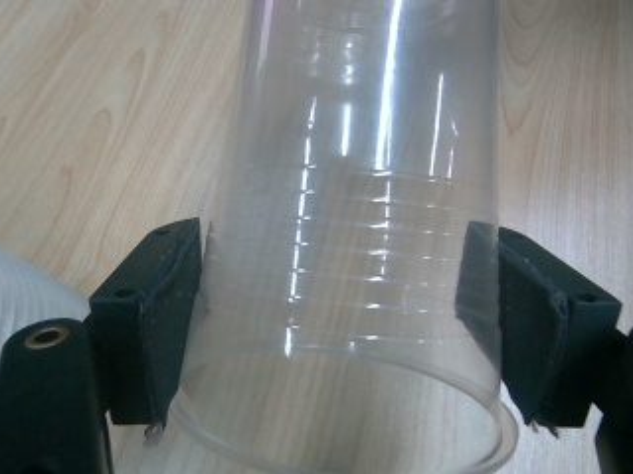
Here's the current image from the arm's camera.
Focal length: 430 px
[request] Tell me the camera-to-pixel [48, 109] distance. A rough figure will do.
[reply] roughly 25 cm
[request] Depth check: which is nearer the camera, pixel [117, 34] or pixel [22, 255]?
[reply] pixel [22, 255]
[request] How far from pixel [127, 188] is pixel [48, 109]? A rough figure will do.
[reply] roughly 9 cm
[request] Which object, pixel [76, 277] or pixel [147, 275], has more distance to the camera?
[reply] pixel [76, 277]
